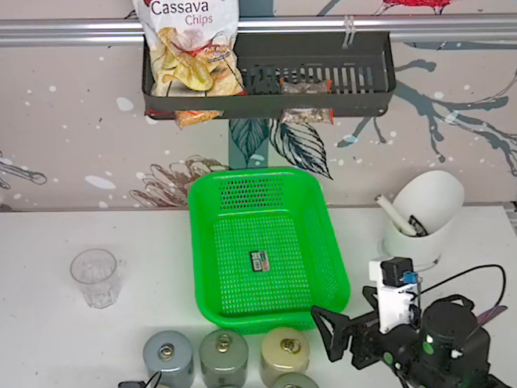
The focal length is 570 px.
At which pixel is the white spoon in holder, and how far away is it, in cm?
(414, 224), 113.5 cm
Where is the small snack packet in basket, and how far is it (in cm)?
(304, 113), 90.5 cm
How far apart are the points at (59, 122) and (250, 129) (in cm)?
38.2
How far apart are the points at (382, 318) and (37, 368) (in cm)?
60.1
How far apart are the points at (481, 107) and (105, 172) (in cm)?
77.8
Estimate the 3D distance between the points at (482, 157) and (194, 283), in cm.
69.1
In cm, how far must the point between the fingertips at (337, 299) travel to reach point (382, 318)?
10.8
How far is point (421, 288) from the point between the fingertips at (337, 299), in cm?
15.6
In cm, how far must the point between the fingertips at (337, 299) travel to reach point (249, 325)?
18.2
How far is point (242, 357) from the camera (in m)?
0.92
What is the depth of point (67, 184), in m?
1.23
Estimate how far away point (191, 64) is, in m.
0.87
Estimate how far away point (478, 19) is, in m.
0.97
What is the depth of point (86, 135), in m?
1.14
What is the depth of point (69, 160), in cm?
118.1
